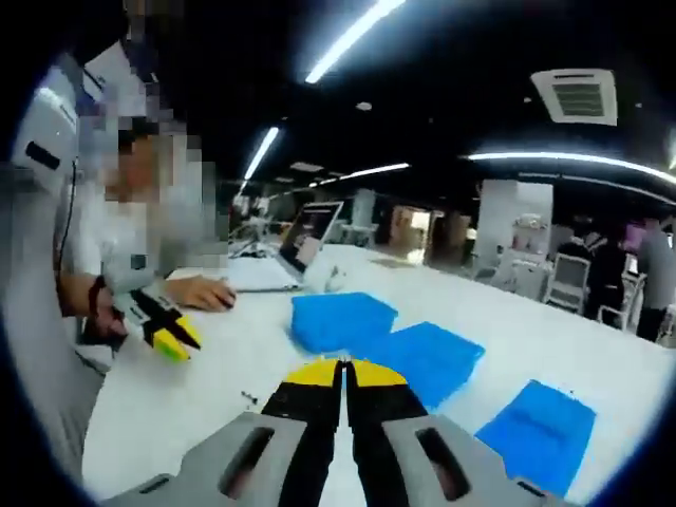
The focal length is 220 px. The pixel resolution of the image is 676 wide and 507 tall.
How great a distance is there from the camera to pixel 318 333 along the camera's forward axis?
30.9 cm

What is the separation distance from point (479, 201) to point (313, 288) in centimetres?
438.0

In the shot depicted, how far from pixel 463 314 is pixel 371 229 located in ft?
13.844

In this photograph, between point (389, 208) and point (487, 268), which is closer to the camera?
point (487, 268)

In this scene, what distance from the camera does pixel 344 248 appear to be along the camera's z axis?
150.9 centimetres

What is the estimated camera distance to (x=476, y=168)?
147.42 inches

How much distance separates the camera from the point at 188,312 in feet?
1.187

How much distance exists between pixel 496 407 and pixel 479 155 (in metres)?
4.098

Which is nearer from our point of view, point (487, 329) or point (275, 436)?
point (275, 436)

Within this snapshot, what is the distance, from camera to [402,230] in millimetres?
4453

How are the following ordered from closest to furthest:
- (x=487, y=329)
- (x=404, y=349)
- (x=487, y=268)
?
1. (x=404, y=349)
2. (x=487, y=329)
3. (x=487, y=268)

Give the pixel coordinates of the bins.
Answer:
(340, 320)

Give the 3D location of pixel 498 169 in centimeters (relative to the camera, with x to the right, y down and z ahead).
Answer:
(312.6, -174.3, 348.5)

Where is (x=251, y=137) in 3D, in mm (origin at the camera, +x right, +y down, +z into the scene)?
(-1850, -2365, 3761)

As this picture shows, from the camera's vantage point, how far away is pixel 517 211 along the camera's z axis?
9.674 ft

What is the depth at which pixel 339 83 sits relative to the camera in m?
2.186

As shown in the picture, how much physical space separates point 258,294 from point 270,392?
34.3 centimetres

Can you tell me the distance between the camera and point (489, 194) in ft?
11.552
